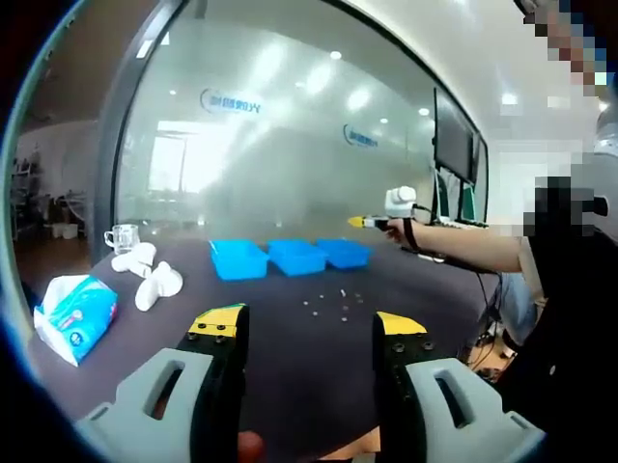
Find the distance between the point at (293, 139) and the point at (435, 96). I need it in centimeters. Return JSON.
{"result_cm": 68.0}
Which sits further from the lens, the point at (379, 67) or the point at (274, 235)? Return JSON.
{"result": "point at (379, 67)"}
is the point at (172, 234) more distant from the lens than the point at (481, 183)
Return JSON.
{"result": false}
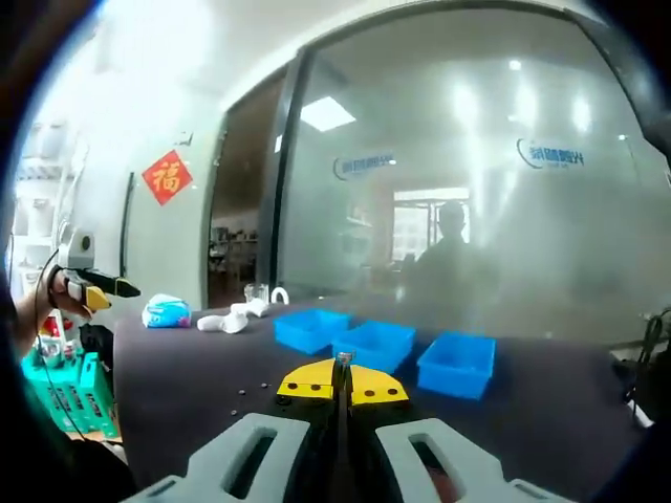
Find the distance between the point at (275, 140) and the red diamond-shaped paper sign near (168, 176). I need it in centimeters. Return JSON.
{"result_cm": 101.7}
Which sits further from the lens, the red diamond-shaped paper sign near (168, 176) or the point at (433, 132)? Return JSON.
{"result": "red diamond-shaped paper sign near (168, 176)"}
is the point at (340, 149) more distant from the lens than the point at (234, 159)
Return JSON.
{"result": false}
